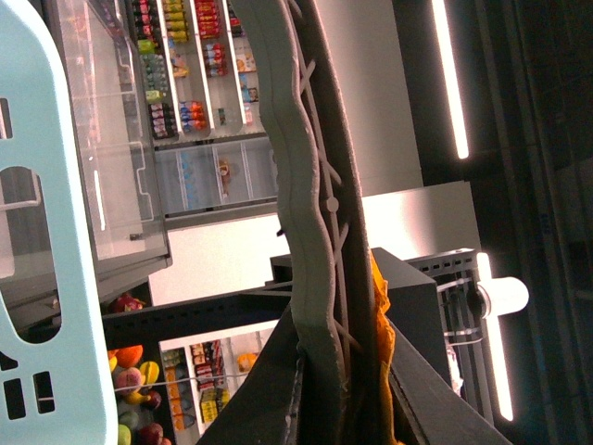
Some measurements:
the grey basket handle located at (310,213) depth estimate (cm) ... 7
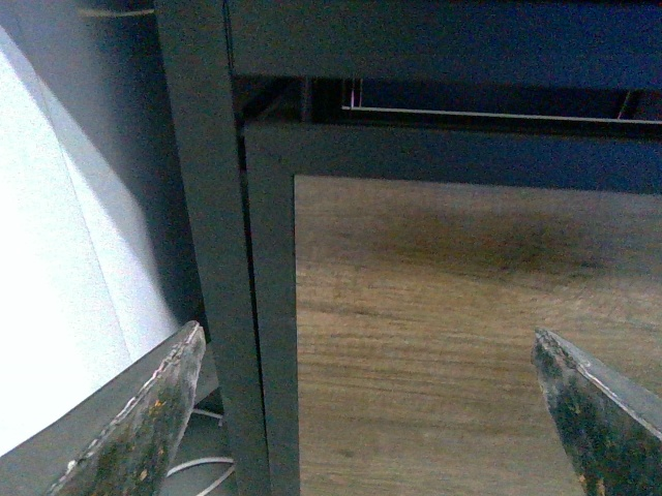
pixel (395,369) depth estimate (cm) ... 29
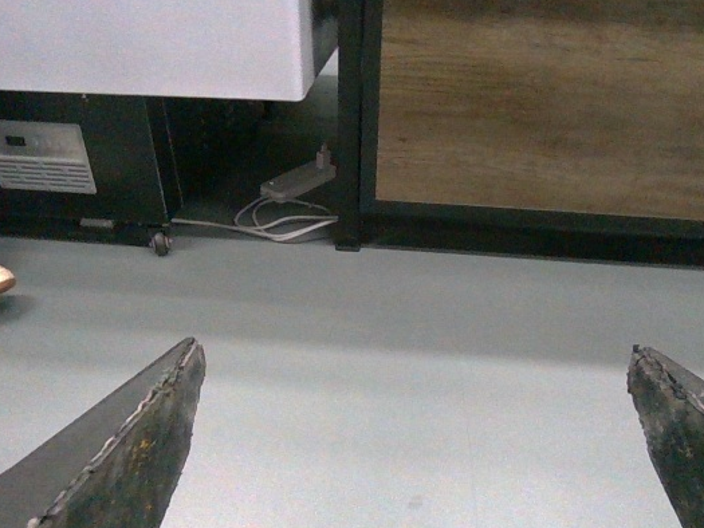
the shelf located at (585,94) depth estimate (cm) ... 87
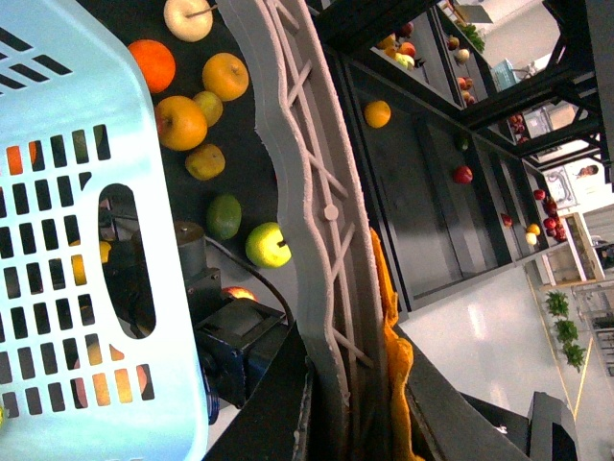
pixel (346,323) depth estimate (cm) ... 7
